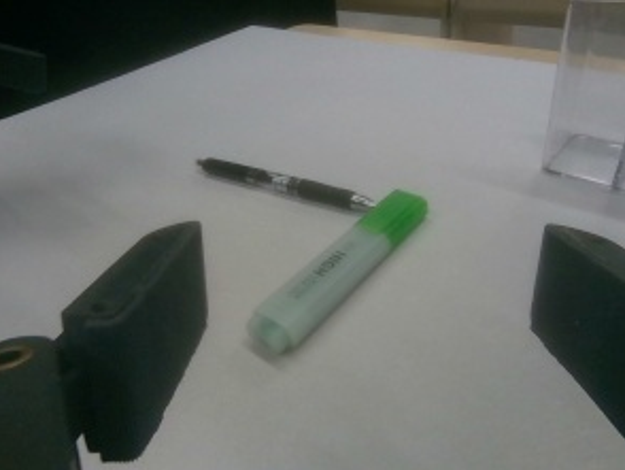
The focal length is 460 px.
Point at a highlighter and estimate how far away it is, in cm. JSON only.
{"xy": [292, 313], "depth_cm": 20.0}
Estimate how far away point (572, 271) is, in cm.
8.4
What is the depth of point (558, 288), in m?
0.089
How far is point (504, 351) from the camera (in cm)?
19.0
